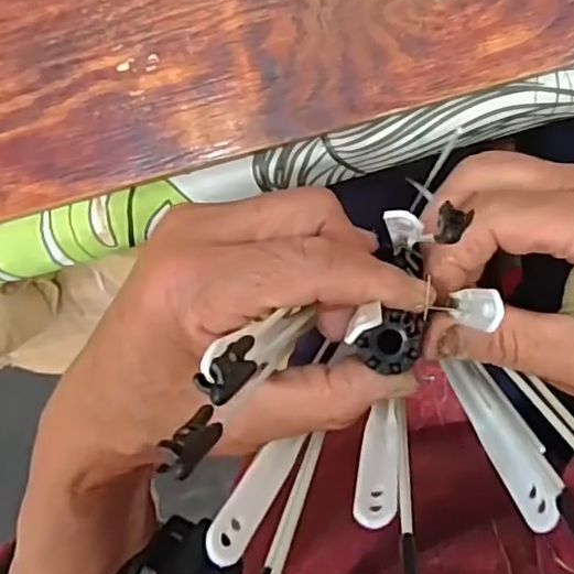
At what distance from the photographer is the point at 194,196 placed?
1.017 ft

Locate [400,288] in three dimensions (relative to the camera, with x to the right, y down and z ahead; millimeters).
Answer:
(39, -1, 212)

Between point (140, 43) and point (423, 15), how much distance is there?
0.131 m

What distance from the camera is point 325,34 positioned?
26.2cm

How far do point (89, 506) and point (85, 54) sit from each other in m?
0.187

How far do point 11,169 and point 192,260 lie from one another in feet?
0.479

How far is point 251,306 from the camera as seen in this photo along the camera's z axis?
209 mm

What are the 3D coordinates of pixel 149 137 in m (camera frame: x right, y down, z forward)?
(-0.061, -0.070, 0.291)

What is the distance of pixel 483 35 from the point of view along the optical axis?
0.800ft

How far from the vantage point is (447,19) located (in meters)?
0.247

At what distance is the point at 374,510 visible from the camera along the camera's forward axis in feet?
0.620

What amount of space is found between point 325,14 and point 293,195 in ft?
0.315

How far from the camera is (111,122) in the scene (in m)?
0.294

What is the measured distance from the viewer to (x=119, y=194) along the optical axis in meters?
0.317

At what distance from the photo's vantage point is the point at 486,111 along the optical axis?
0.877ft

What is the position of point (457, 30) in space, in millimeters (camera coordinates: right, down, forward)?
(73, -111, 247)
